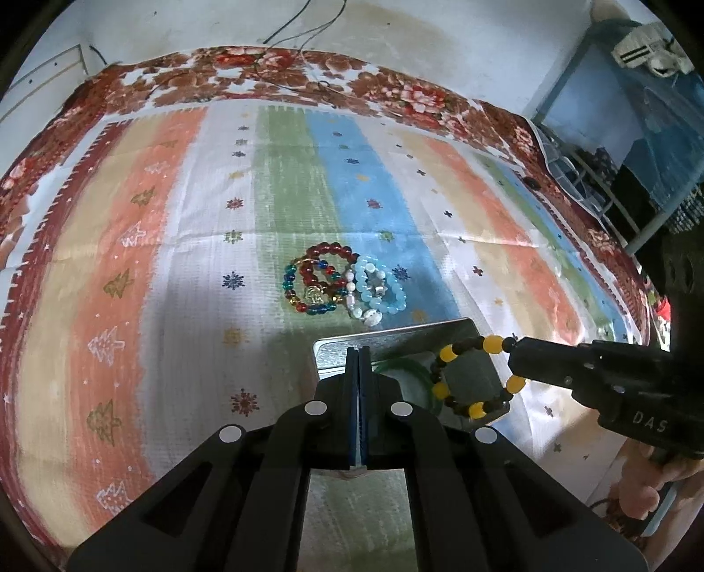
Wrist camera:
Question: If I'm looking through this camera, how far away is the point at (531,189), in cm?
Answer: about 76 cm

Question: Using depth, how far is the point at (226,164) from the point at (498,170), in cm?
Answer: about 78 cm

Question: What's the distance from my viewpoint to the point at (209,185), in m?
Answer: about 0.30 m

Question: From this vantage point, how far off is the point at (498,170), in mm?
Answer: about 717 mm

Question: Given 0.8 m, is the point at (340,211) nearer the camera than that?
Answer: yep

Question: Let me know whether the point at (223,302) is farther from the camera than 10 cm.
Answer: yep

